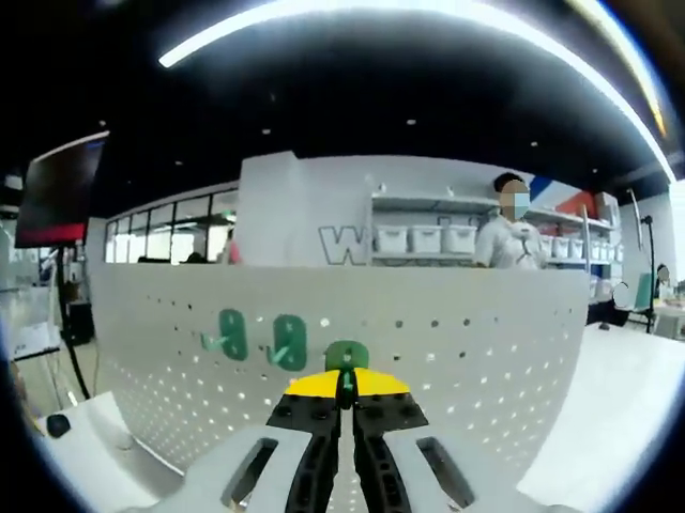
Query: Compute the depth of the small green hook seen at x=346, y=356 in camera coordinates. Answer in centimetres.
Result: 12.2
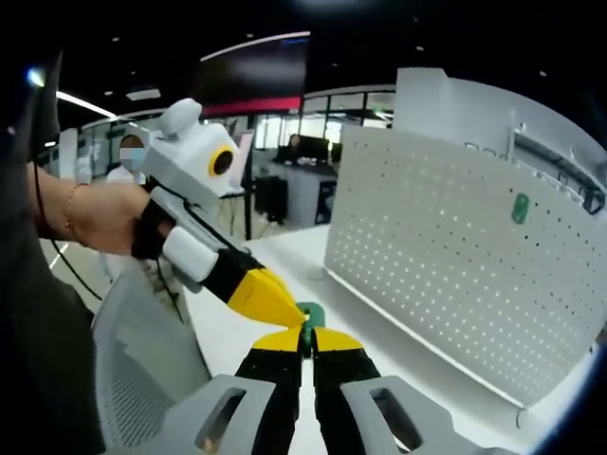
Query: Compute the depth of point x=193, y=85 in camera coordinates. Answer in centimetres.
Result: 63.8
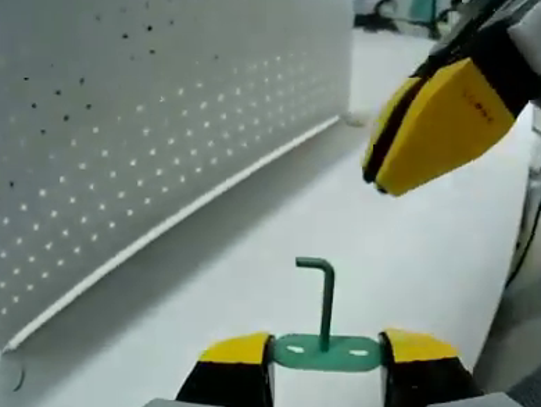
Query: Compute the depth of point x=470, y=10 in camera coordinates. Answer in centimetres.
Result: 10.1
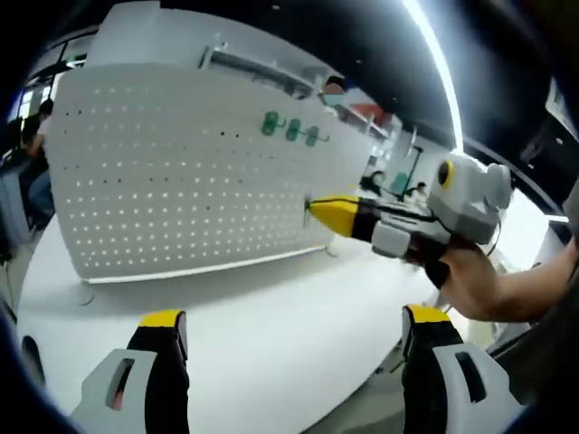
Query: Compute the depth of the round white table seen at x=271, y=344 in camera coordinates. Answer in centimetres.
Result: 28.4
